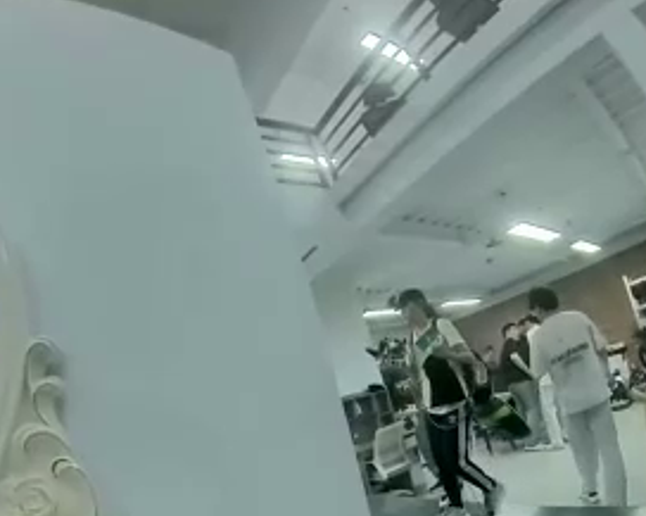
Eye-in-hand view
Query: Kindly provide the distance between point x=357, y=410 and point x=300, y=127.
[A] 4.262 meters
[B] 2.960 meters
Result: [B]
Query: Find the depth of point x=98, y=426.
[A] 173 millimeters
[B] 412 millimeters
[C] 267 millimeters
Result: [B]
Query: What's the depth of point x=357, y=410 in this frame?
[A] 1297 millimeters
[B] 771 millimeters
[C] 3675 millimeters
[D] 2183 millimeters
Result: [C]
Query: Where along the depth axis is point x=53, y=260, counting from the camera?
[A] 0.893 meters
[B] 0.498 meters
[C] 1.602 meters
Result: [B]
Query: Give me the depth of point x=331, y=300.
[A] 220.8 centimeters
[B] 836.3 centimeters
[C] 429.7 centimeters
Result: [C]
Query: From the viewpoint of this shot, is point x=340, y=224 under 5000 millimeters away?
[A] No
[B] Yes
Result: [B]
